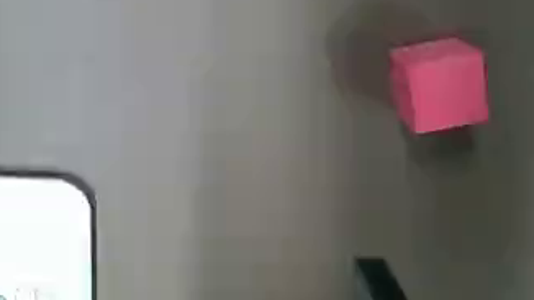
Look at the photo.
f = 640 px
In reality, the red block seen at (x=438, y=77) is 81 millimetres wide.
